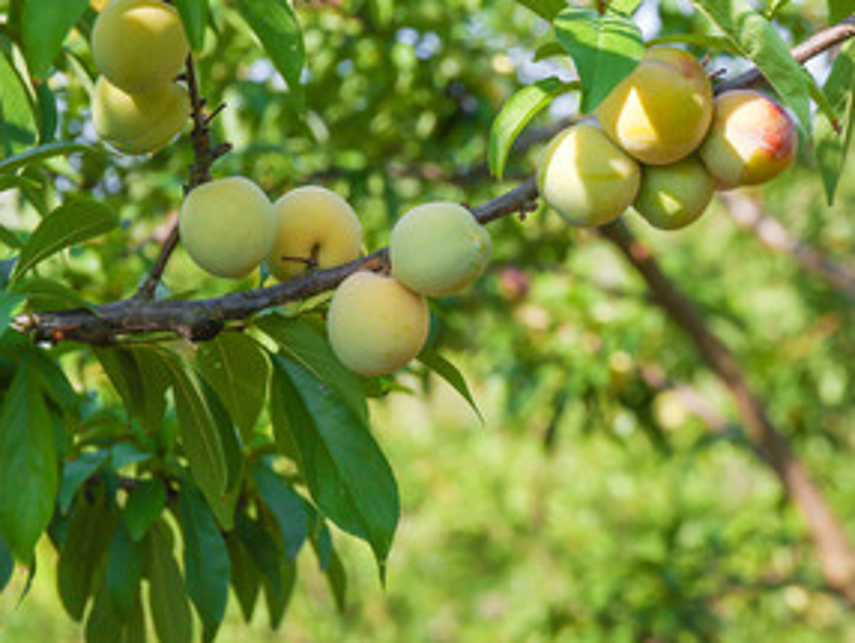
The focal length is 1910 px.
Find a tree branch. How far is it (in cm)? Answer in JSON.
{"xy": [327, 279], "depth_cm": 72.5}
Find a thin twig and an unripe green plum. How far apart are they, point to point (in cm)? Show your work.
Thin twig: pixel (195, 177), depth ≈ 74.7 cm
Unripe green plum: pixel (659, 109), depth ≈ 70.8 cm
Gap in the image plane ≈ 18.1 cm
Depth gap = 74.7 − 70.8 = 3.9 cm
Straight-line distance = √(gap in the image plane² + depth gap²) = √(18.1² + 3.9²) = 18.5 cm
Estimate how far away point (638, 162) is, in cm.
73.9
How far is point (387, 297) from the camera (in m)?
0.712
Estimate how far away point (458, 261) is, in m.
0.720
